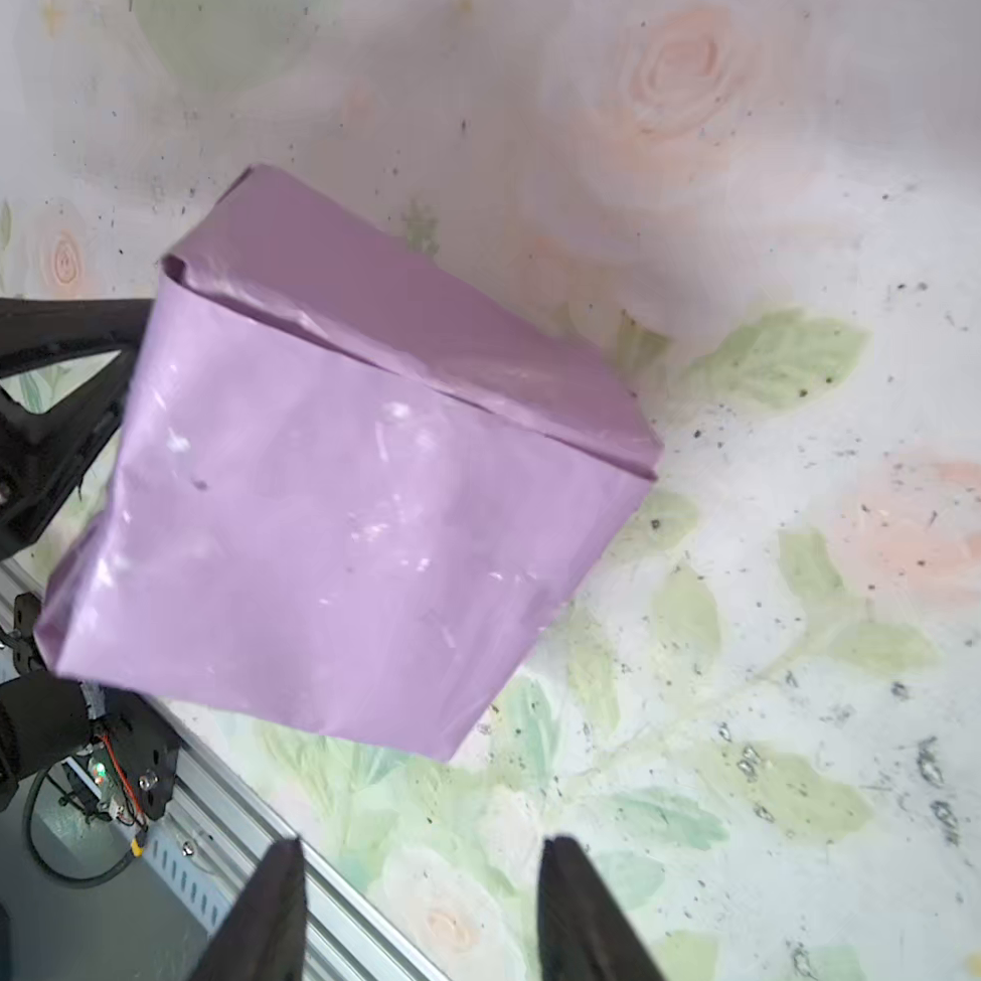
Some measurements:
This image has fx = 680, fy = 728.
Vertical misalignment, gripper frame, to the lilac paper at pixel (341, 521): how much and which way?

Up by 1.0 cm

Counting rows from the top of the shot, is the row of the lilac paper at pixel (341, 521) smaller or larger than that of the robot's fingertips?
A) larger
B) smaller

B

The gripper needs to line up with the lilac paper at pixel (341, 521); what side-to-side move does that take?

Left by 1.7 cm

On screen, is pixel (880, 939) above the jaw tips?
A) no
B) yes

A

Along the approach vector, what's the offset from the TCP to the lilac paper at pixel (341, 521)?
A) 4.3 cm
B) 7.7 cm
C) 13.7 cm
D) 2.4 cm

B

